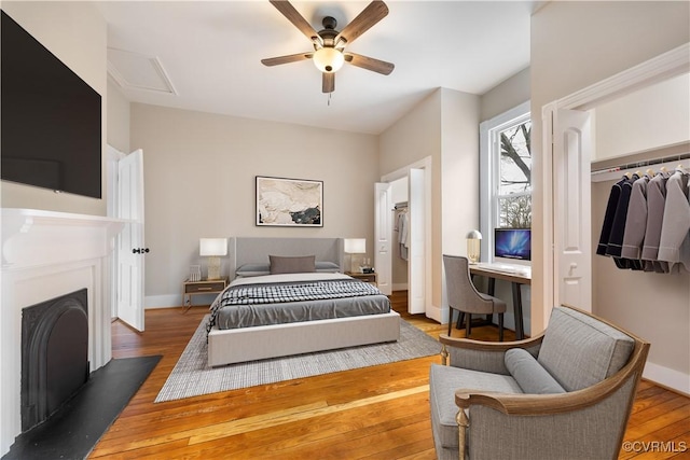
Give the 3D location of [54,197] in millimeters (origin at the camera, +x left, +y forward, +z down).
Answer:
(1976, 1857, -220)

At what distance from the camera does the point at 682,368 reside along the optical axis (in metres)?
1.97

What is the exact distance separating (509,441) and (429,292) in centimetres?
295

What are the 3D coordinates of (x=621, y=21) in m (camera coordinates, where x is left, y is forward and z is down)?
(-1.86, 1.83, -1.41)

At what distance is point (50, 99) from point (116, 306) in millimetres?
2897

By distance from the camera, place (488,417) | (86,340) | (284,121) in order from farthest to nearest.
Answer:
(284,121)
(86,340)
(488,417)

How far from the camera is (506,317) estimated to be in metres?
3.45

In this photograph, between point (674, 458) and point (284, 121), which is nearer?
point (674, 458)

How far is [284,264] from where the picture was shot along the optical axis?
419 centimetres

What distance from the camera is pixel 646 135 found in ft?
7.21

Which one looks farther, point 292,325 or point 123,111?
point 123,111

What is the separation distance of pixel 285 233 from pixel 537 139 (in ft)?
12.4

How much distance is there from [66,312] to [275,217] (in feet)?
10.2

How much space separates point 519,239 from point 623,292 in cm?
103

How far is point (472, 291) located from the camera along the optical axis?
9.21 feet

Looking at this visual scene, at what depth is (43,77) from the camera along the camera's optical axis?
165cm

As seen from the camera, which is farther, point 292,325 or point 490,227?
point 490,227

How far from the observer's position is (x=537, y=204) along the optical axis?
93.7 inches

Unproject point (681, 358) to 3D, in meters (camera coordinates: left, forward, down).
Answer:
(-2.44, 1.98, 0.93)

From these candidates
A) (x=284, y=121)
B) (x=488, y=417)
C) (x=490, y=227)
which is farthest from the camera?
(x=284, y=121)

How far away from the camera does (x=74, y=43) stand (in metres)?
2.06

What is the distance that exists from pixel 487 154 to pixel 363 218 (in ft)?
7.91

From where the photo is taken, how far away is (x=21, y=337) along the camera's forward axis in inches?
60.9
